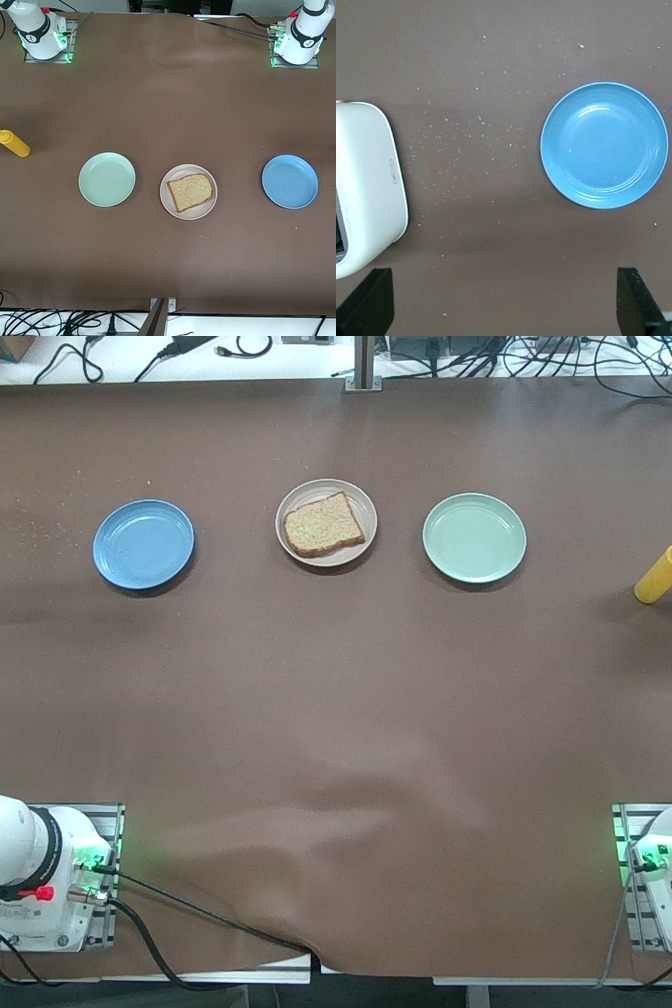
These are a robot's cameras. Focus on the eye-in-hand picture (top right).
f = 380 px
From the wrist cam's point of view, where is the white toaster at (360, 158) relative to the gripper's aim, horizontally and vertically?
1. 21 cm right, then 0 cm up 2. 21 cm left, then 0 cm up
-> 2
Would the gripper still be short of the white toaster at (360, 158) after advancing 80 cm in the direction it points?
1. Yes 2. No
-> 2
